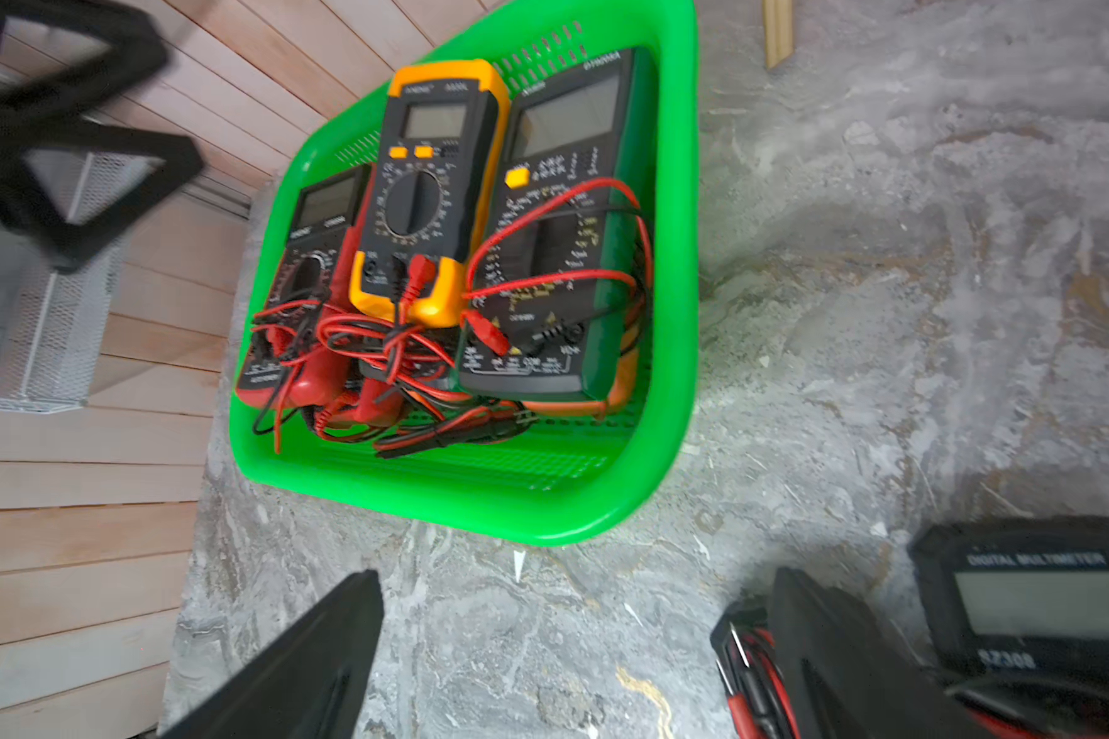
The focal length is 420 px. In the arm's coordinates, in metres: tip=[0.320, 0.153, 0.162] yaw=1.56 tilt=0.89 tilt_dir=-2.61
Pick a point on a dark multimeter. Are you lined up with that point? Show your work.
Dark multimeter: pixel (580, 127)
Going straight down, the gripper lands at: (738, 532)
Offset right in the image ≈ -0.040 m
Offset up in the image ≈ 0.183 m
Image right, in the arm's axes = (cos(yaw), sin(yaw)) = (cos(1.56), sin(1.56)) = (0.011, 1.000)
Image up, in the arm's axes = (-sin(yaw), cos(yaw)) = (-1.000, 0.011)
Move = offset right × image right + offset up × image up = -0.040 × (0.011, 1.000) + 0.183 × (-1.000, 0.011) = (-0.183, -0.038) m
New position = tip + move = (0.320, 0.153) + (-0.183, -0.038) = (0.137, 0.115) m
Length of the move = √((-0.183)² + (-0.038)²) = 0.187 m
Lined up (within 0.02 m)? 0.187 ≥ 0.02, so no
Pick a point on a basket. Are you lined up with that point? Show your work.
Basket: pixel (542, 489)
Going straight down, the gripper lands at: (738, 532)
Offset right in the image ≈ -0.060 m
Offset up in the image ≈ 0.020 m
Image right, in the arm's axes = (cos(yaw), sin(yaw)) = (cos(1.56), sin(1.56)) = (0.011, 1.000)
Image up, in the arm's axes = (-sin(yaw), cos(yaw)) = (-1.000, 0.011)
Move = offset right × image right + offset up × image up = -0.060 × (0.011, 1.000) + 0.020 × (-1.000, 0.011) = (-0.021, -0.060) m
New position = tip + move = (0.320, 0.153) + (-0.021, -0.060) = (0.299, 0.093) m
Length of the move = √((-0.021)² + (-0.060)²) = 0.064 m
Lined up (within 0.02 m)? 0.064 ≥ 0.02, so no
